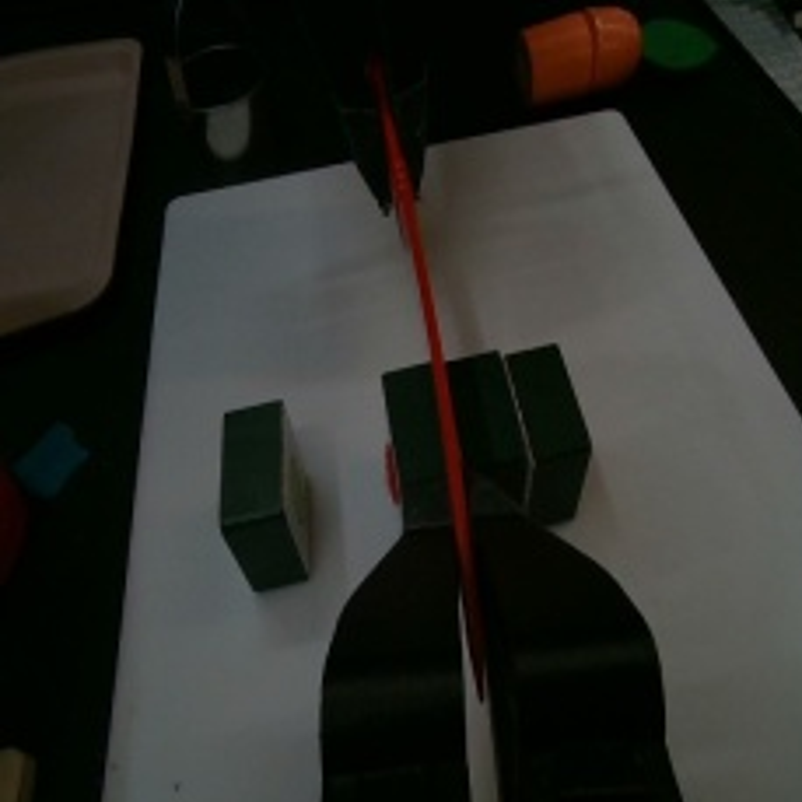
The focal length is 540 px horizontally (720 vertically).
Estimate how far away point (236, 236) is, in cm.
30.0
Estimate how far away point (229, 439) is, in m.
0.18
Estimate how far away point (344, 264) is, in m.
0.28
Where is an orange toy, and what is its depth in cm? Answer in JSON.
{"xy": [583, 43], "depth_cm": 34.1}
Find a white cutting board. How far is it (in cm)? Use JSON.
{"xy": [667, 358], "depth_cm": 24.9}
